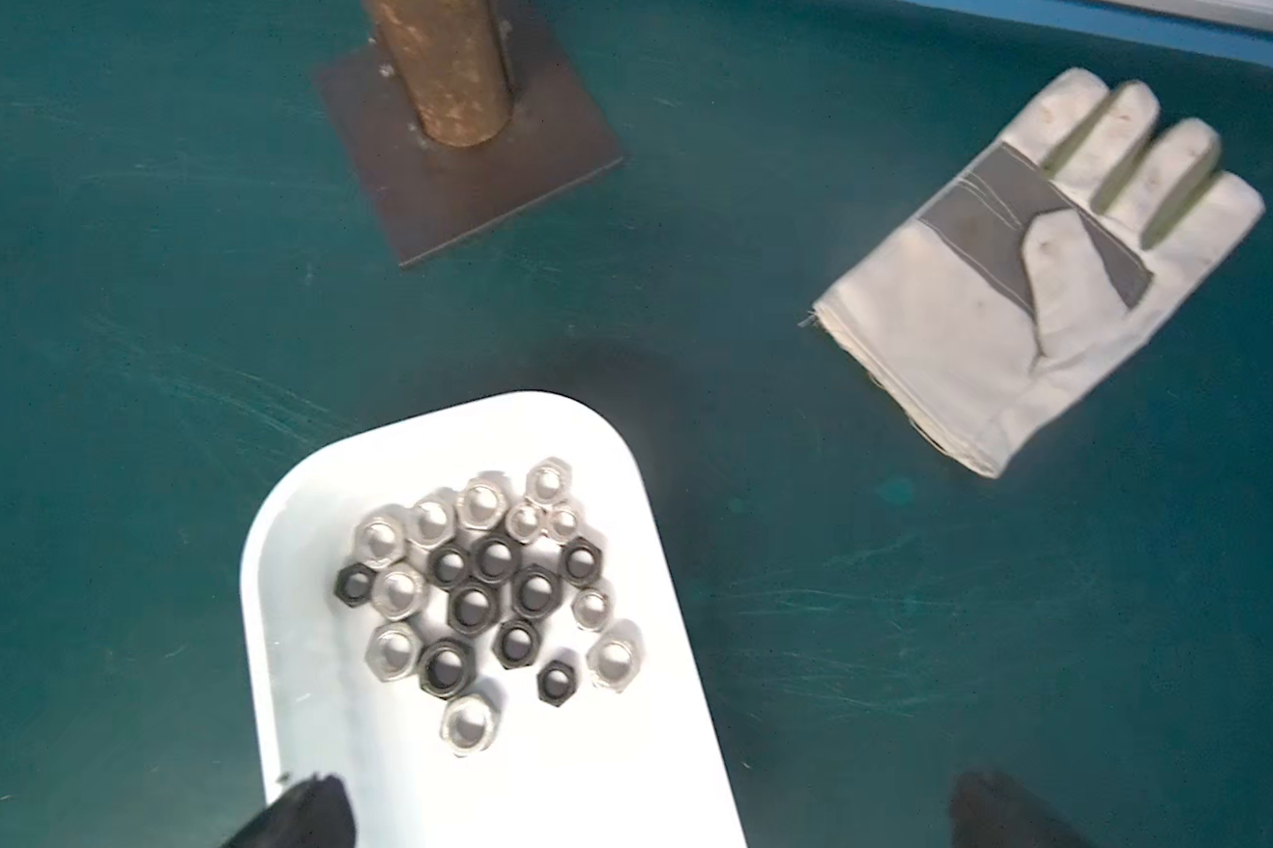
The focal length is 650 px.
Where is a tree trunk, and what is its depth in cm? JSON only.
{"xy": [433, 28], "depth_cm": 30.7}
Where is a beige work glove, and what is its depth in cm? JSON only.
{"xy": [1035, 277], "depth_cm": 37.8}
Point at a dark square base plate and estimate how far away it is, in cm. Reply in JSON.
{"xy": [474, 167], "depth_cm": 38.6}
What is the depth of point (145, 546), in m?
0.33
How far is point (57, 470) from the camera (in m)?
0.33
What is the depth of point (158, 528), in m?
0.33
